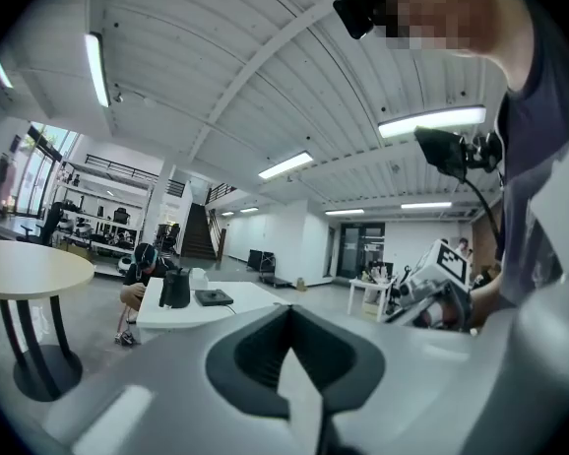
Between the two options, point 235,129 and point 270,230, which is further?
point 270,230

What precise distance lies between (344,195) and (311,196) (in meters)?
0.967

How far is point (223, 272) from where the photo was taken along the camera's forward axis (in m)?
3.770

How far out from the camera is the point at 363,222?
5.502m

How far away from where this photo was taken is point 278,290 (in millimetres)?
3821

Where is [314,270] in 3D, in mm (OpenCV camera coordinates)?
(1004, 1435, 4790)

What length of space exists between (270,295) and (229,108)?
2.357m

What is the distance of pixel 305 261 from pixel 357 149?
3.341 meters

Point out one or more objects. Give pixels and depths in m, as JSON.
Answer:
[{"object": "kettle", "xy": [174, 289], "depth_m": 0.519}]

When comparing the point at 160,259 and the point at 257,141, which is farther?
the point at 257,141

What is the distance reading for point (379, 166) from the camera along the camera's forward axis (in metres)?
2.444

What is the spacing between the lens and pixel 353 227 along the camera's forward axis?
5.750 metres

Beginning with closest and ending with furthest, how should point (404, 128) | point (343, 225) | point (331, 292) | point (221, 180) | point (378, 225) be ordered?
point (404, 128) → point (221, 180) → point (331, 292) → point (378, 225) → point (343, 225)

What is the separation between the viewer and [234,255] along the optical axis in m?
6.538

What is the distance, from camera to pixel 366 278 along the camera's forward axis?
2.274 meters

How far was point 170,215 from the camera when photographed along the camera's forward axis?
6.652 metres

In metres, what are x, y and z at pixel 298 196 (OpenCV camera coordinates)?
(0.445, -0.972, 4.565)

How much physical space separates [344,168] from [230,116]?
204.7 centimetres
